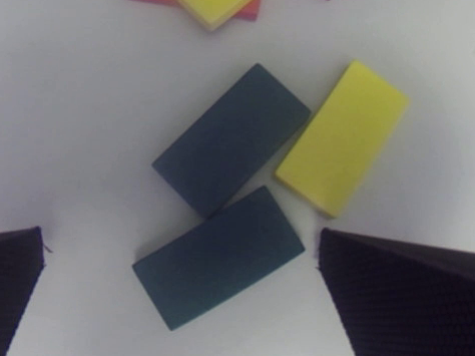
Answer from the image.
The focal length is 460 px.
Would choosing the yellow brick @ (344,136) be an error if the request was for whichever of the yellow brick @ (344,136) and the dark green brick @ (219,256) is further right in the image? no
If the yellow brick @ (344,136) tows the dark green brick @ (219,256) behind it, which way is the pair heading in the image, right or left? right
